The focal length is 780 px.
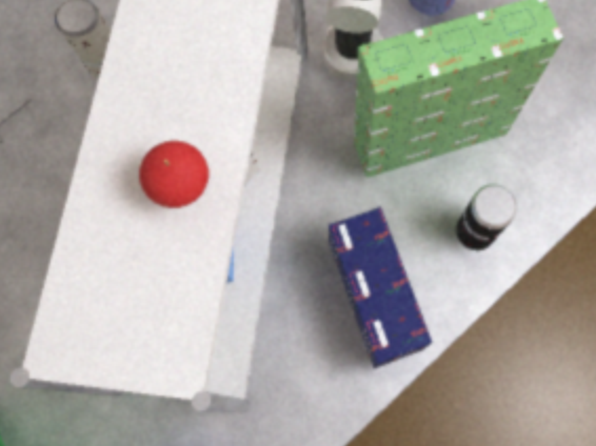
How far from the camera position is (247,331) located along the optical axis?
3.197 ft

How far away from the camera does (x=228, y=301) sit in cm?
98.4

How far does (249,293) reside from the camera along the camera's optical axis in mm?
985

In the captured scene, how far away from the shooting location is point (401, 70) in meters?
0.75

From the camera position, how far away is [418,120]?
2.841 feet

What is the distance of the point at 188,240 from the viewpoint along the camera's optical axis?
27.97 inches

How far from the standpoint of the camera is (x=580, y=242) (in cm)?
174.4

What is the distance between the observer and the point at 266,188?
101.6 cm

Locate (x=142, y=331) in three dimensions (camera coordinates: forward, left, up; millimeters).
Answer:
(694, 131, -91)

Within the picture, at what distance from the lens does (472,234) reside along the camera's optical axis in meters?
0.93
